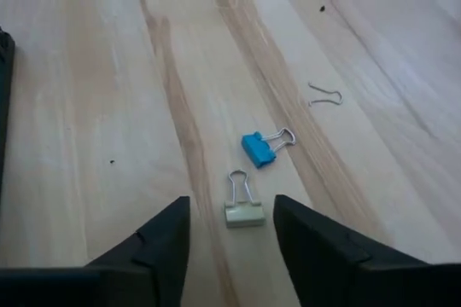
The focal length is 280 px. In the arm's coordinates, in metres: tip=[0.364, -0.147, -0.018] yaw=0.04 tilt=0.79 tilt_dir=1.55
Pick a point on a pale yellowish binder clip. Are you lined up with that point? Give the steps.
Pale yellowish binder clip: at (244, 209)
Spot straight below the gripper: (230, 205)
Offset right in the image ≈ 0.005 m
Offset up in the image ≈ -0.002 m
Image right, in the arm's axes = (cos(yaw), sin(yaw)) = (cos(0.04), sin(0.04)) = (0.999, 0.040)
Image up, in the arm's axes = (-sin(yaw), cos(yaw)) = (-0.040, 0.999)
Move = offset right × image right + offset up × image up = 0.005 × (0.999, 0.040) + (-0.002) × (-0.040, 0.999) = (0.005, -0.002) m
New position = tip + move = (0.364, -0.147) + (0.005, -0.002) = (0.369, -0.149) m
Distance to move = √(0.005² + (-0.002)²) = 0.005 m
Lined up (within 0.02 m)? 0.005 < 0.02, so yes
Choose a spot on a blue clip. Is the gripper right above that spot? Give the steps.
Blue clip: at (265, 147)
Spot straight below the gripper: (230, 205)
Offset right in the image ≈ 0.019 m
Offset up in the image ≈ 0.030 m
Image right, in the arm's axes = (cos(yaw), sin(yaw)) = (cos(0.04), sin(0.04)) = (0.999, 0.040)
Image up, in the arm's axes = (-sin(yaw), cos(yaw)) = (-0.040, 0.999)
Move = offset right × image right + offset up × image up = 0.019 × (0.999, 0.040) + 0.030 × (-0.040, 0.999) = (0.018, 0.031) m
New position = tip + move = (0.364, -0.147) + (0.018, 0.031) = (0.382, -0.116) m
Distance to move = √(0.018² + 0.031²) = 0.036 m
Lined up (within 0.02 m)? 0.036 ≥ 0.02, so no
